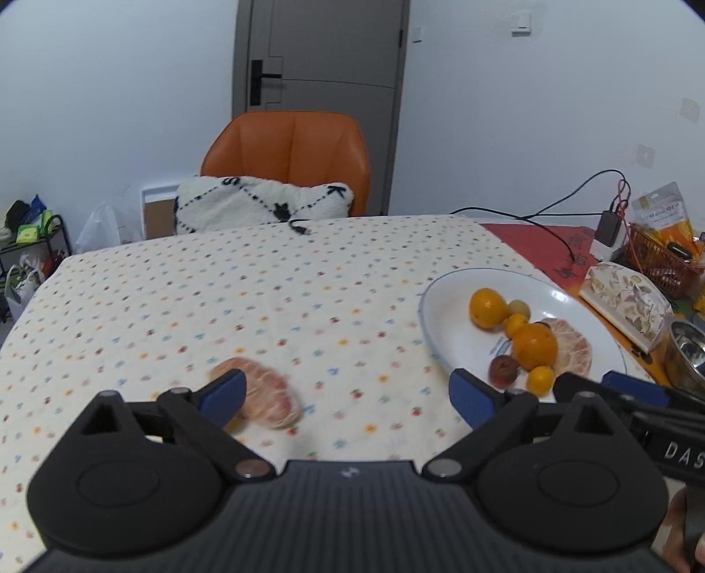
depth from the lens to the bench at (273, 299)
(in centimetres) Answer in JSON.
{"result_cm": 32.2}
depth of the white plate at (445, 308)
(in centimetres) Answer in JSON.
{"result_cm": 29.0}
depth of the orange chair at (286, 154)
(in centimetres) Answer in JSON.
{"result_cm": 85.6}
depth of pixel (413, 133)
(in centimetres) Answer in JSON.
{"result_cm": 149.6}
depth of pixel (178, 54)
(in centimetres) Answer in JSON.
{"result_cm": 105.2}
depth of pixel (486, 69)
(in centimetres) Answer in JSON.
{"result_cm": 94.1}
